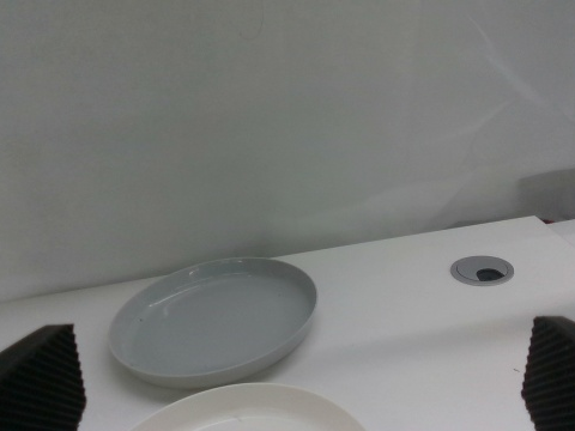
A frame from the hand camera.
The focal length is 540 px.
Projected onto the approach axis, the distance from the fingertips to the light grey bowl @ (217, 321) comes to 33.3 cm.
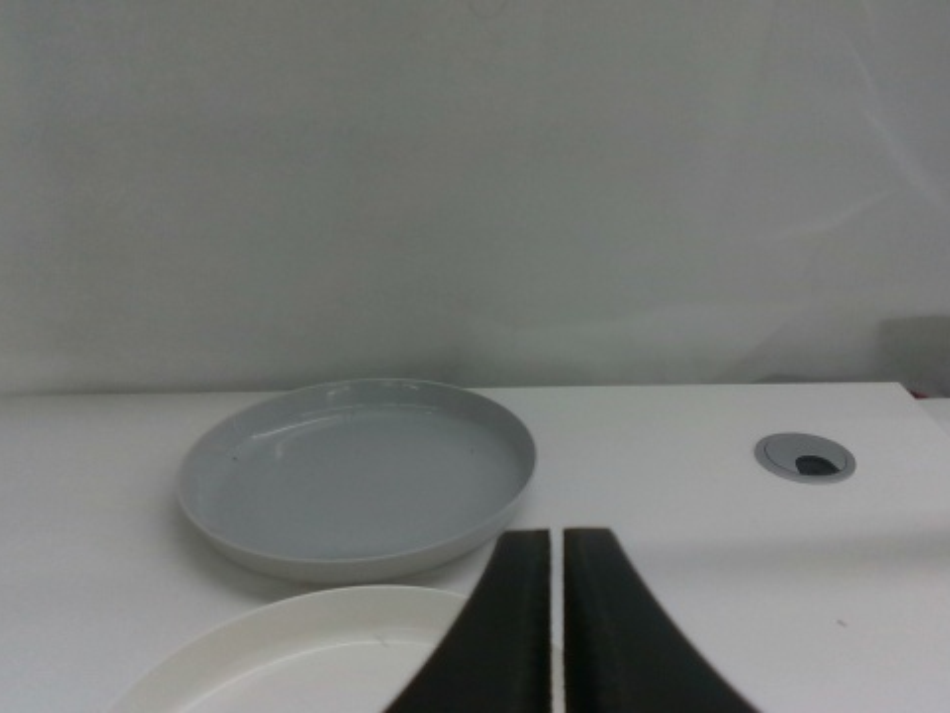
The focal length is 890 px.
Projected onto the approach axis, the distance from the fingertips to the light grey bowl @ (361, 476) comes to 33.9 cm.
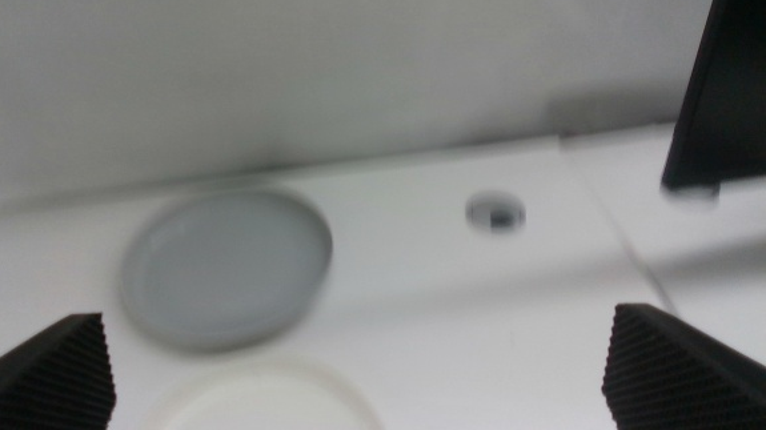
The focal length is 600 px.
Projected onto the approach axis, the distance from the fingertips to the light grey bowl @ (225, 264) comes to 37.8 cm.
